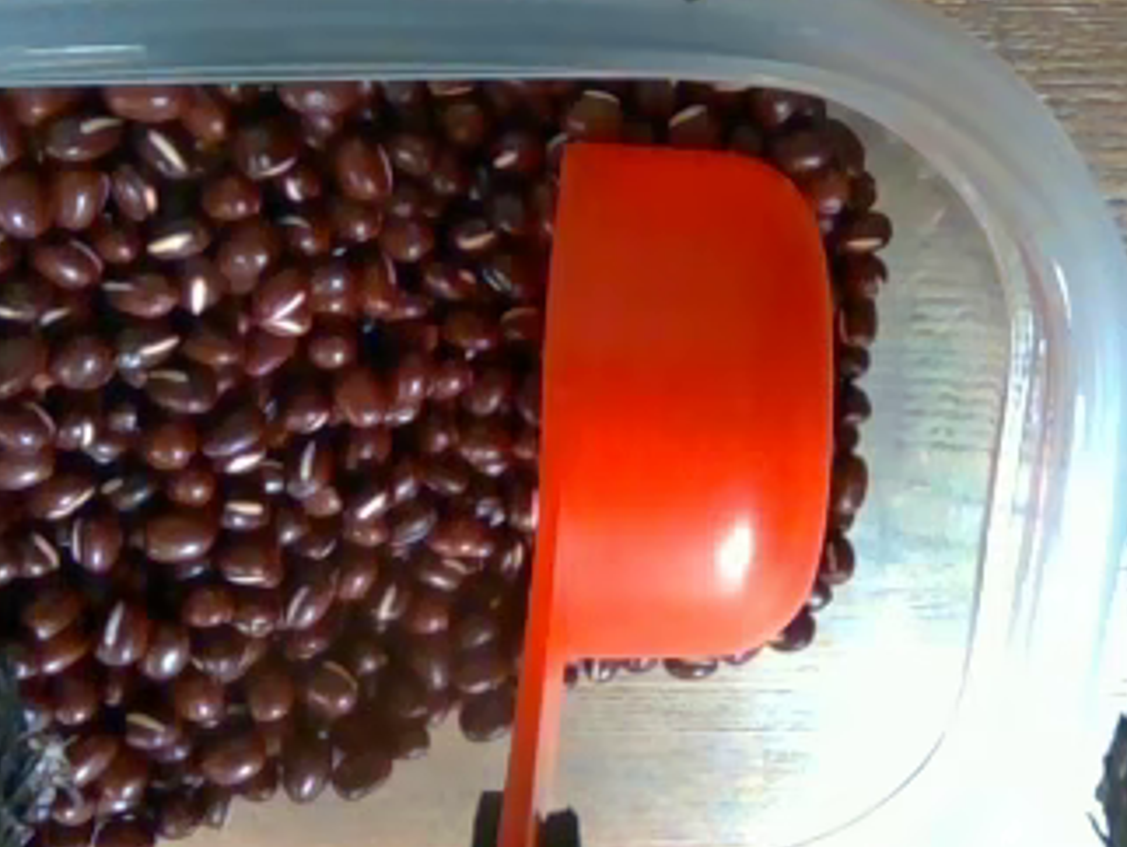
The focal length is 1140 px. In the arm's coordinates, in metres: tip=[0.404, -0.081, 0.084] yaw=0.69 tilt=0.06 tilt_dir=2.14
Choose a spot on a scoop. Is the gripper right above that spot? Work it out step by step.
Scoop: at (691, 320)
Spot straight below the gripper: (583, 579)
Offset right in the image: about 0.010 m
Offset up in the image: about 0.025 m
Image right, in the arm's axes = (cos(yaw), sin(yaw)) = (cos(0.69), sin(0.69)) = (0.771, 0.637)
Image up, in the arm's axes = (-sin(yaw), cos(yaw)) = (-0.637, 0.771)
Move = offset right * image right + offset up * image up = 0.010 * (0.771, 0.637) + 0.025 * (-0.637, 0.771) = (-0.008, 0.026) m
Goal = tip + move = (0.404, -0.081) + (-0.008, 0.026) = (0.396, -0.055) m
Distance to move = sqrt((-0.008)^2 + 0.026^2) = 0.027 m
Lined up (within 0.02 m)? 0.027 >= 0.02, so no
